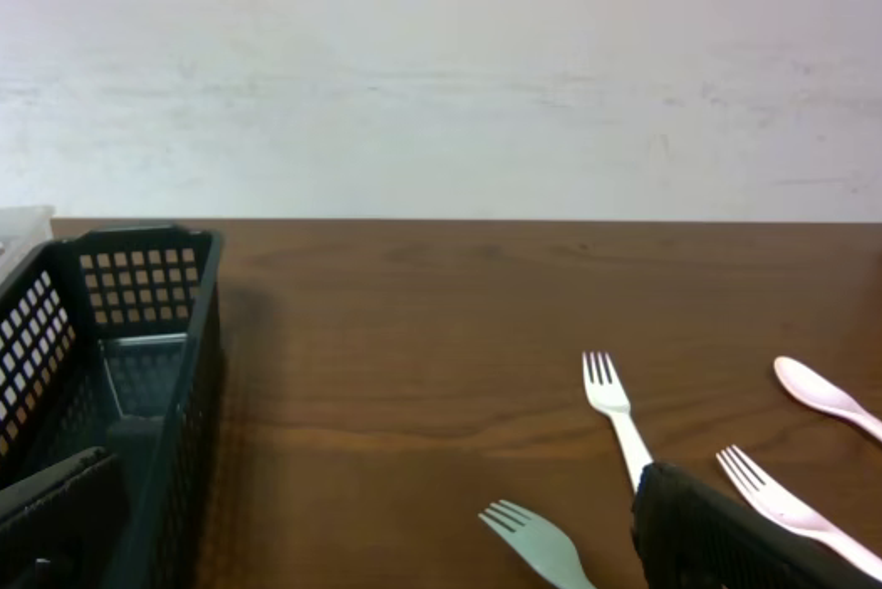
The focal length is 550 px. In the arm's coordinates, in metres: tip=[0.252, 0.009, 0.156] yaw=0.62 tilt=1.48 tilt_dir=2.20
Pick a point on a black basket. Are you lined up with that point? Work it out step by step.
Black basket: pixel (96, 386)
Spot straight below the gripper: below the image
Gap right in the image ≈ -0.207 m
Gap up in the image ≈ 0.229 m
Image right, in the arm's axes = (cos(yaw), sin(yaw)) = (cos(0.62), sin(0.62)) = (0.814, 0.581)
Image up, in the arm's axes = (-sin(yaw), cos(yaw)) = (-0.581, 0.814)
Move = gap right × image right + gap up × image up = -0.207 × (0.814, 0.581) + 0.229 × (-0.581, 0.814) = (-0.302, 0.066) m
New position = tip + move = (0.252, 0.009) + (-0.302, 0.066) = (-0.050, 0.075) m
Length of the move = √((-0.302)² + 0.066²) = 0.309 m
Lined up (within 0.02 m)? 0.309 ≥ 0.02, so no
